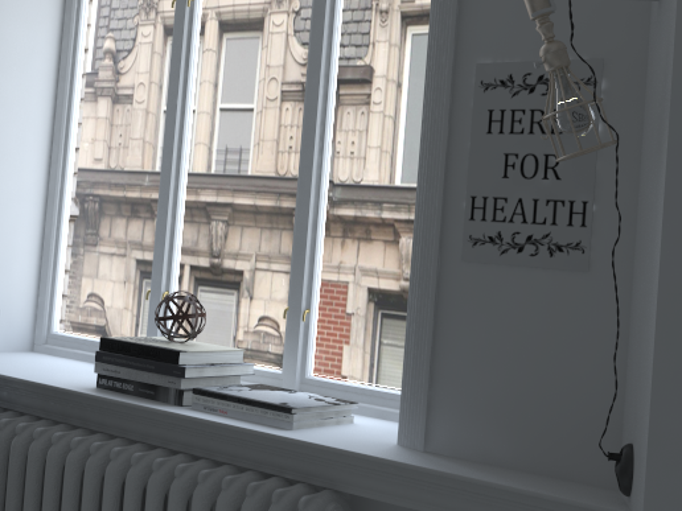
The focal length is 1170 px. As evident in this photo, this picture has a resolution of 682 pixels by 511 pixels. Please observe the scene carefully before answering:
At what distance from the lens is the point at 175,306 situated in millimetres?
3730

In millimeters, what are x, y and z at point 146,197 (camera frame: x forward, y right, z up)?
(3831, -643, 191)

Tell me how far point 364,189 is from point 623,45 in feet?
3.30

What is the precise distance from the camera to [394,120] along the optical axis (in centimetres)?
326

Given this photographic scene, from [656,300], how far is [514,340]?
51 centimetres

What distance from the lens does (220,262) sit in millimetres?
3626

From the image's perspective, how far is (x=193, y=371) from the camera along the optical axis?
312 centimetres

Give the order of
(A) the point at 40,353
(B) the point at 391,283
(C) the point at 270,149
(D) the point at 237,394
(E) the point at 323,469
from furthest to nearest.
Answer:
(A) the point at 40,353 > (C) the point at 270,149 > (B) the point at 391,283 > (D) the point at 237,394 > (E) the point at 323,469

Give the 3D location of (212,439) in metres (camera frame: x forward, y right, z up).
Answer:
(2.96, -0.32, -0.46)

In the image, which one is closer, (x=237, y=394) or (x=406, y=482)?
(x=406, y=482)

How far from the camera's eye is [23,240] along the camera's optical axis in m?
4.00

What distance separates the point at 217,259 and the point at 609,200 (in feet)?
4.85

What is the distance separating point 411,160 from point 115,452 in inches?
43.7

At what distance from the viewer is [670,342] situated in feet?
7.08

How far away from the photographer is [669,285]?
216cm

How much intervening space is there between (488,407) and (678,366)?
59 cm

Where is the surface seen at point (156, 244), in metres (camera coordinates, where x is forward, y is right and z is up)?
(3.74, -0.59, 0.03)

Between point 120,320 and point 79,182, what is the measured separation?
0.52 meters

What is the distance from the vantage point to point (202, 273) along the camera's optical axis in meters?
3.67

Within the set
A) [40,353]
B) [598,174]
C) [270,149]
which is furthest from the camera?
[40,353]

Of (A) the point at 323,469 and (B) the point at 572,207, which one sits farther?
(A) the point at 323,469

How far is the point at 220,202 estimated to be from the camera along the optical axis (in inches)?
143

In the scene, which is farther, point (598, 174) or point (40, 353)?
point (40, 353)
